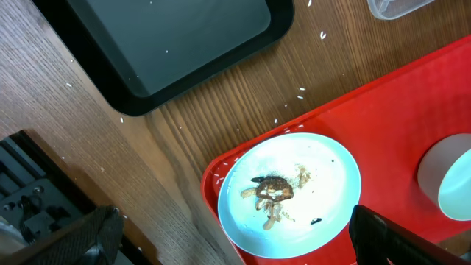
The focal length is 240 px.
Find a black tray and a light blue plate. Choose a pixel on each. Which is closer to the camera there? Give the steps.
Black tray: pixel (129, 96), depth ≈ 24.8 cm
Light blue plate: pixel (293, 238), depth ≈ 33.7 cm
Comparison: 24.8 < 33.7
Closer: black tray
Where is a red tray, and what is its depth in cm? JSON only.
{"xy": [406, 110], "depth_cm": 30.1}
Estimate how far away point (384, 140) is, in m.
0.312
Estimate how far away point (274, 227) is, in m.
0.328
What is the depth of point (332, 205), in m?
0.324
